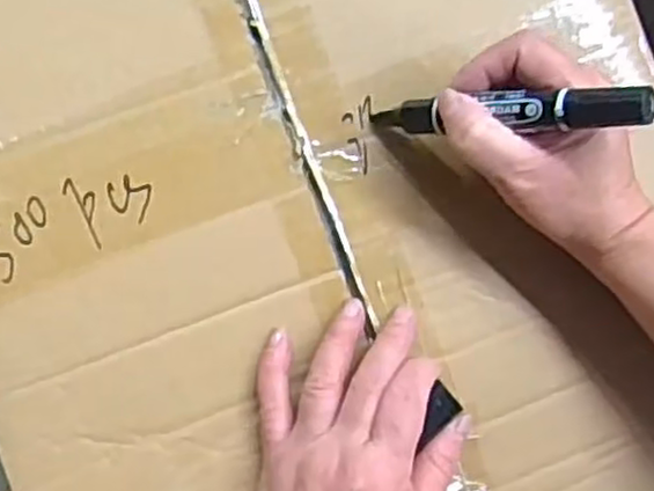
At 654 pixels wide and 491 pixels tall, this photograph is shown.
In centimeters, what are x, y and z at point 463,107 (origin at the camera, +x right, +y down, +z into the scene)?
(5.8, -5.8, 34.9)

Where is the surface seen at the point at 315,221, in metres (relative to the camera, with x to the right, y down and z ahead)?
(-0.006, -0.012, 0.406)

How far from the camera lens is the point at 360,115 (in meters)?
0.408

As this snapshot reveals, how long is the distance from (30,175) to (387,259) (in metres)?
0.176

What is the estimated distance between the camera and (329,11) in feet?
1.341

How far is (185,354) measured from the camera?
40.1cm

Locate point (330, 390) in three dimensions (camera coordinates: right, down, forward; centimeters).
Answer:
(0.2, 6.6, 37.6)

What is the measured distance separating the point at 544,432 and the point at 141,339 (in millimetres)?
201

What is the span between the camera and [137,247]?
1.322 ft

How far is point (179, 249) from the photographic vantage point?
0.404m

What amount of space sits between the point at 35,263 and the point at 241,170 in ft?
0.352

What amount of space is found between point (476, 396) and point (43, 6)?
0.927 ft

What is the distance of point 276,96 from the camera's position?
40.5cm

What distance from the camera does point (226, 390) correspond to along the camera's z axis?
0.401 meters

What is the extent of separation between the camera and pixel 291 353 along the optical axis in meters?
0.401

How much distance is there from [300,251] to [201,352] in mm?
68

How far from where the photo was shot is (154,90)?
406 mm

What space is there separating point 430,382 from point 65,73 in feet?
0.746
